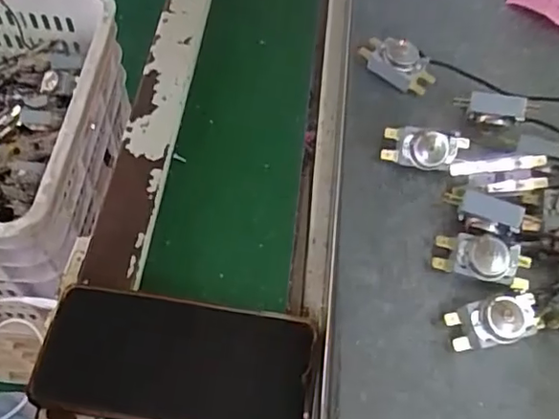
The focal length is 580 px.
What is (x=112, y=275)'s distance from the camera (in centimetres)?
38.4

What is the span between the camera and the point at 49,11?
720 mm

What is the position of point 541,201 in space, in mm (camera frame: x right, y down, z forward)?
(177, -6, 391)

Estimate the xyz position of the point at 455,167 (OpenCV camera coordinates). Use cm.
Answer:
(12.1, -2.9, 39.7)

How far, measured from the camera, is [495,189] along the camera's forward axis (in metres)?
0.393

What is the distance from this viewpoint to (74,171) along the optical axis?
2.107 feet

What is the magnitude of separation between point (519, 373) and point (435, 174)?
0.465ft

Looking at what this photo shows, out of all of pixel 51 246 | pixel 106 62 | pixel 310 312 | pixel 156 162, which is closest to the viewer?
pixel 310 312

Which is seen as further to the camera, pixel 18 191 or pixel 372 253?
pixel 18 191

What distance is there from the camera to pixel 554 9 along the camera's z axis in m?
0.505

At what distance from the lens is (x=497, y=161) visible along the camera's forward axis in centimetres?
38.7

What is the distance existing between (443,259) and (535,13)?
270 millimetres

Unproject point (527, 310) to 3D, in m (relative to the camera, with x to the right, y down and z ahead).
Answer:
(0.148, 0.060, 0.343)

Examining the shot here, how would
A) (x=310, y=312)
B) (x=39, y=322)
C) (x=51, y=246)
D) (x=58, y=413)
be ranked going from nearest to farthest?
(x=58, y=413), (x=310, y=312), (x=51, y=246), (x=39, y=322)

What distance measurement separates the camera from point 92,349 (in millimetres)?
354

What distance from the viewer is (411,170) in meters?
0.409

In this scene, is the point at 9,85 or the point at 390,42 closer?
the point at 390,42

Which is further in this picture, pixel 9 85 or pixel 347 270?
pixel 9 85

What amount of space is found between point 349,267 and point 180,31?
0.267 metres

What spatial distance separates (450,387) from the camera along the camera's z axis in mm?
334

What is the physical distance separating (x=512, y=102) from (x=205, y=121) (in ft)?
0.752

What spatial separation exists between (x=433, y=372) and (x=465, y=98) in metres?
0.204

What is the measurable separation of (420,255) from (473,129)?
0.114 meters
